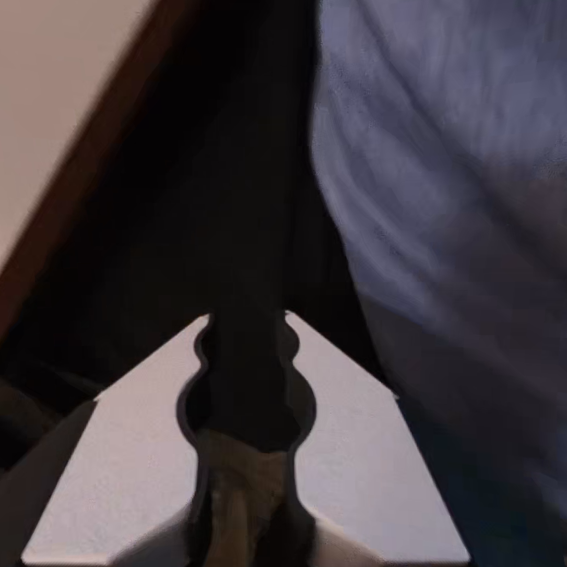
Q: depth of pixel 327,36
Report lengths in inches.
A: 7.3
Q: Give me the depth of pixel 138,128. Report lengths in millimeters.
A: 220
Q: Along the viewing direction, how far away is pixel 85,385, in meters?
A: 0.563
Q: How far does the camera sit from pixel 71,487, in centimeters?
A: 6.5
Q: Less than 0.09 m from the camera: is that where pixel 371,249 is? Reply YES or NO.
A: NO
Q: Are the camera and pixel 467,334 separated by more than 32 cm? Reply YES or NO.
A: NO
